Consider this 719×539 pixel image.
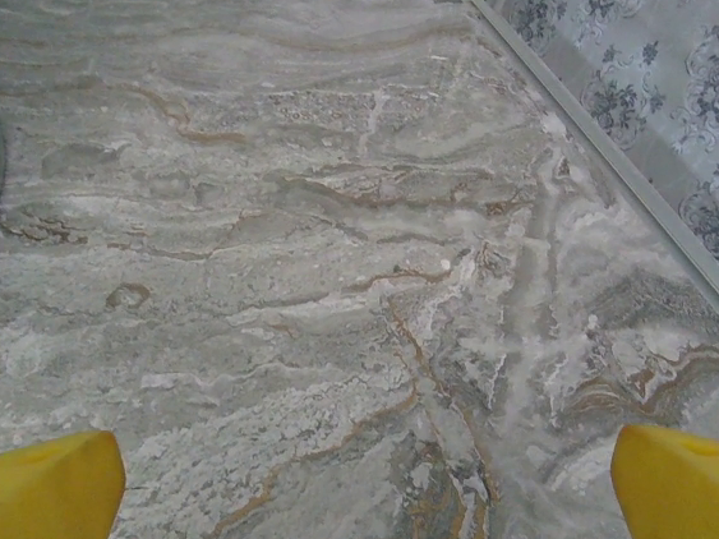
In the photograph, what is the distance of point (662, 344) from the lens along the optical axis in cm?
19.8

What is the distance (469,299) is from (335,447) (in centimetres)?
7.9

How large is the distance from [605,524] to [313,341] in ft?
0.36

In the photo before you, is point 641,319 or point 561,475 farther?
point 641,319

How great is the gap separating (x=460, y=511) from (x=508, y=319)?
0.07 metres

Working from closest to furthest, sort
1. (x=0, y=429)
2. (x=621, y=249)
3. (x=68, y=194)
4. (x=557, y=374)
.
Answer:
(x=0, y=429)
(x=557, y=374)
(x=68, y=194)
(x=621, y=249)

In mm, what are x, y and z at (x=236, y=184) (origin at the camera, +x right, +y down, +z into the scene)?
(-54, -37, 220)

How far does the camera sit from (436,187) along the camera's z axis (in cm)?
23.5

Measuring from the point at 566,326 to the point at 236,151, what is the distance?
16.3 cm

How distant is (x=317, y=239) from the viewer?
8.17 inches

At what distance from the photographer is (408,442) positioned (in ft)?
0.54

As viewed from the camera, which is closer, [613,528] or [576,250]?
[613,528]

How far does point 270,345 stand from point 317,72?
0.17 meters

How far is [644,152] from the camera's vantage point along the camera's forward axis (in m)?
0.33

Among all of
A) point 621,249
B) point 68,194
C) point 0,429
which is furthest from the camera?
point 621,249

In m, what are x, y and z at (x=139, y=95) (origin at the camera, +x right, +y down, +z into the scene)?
(-0.109, -0.087, 0.246)

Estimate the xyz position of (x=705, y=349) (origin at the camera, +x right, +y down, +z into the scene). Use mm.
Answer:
(140, 32, 199)

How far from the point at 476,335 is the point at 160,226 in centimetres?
13.2

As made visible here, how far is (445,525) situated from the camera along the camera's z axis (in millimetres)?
150

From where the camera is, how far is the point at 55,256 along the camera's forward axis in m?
0.19

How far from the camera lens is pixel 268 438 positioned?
158 mm

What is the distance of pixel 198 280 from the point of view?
0.620 feet
